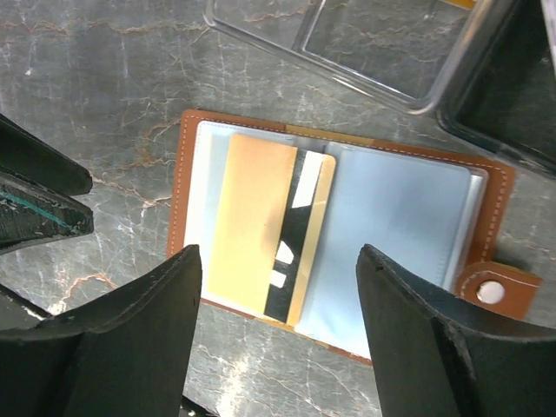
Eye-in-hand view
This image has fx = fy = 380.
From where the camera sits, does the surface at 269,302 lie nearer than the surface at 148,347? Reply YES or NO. NO.
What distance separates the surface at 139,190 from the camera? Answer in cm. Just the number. 22.5
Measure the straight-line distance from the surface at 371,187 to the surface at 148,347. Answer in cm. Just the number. 11.1
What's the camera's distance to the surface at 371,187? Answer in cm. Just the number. 16.4
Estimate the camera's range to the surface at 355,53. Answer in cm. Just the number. 16.8
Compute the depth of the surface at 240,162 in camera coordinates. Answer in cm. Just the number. 18.4
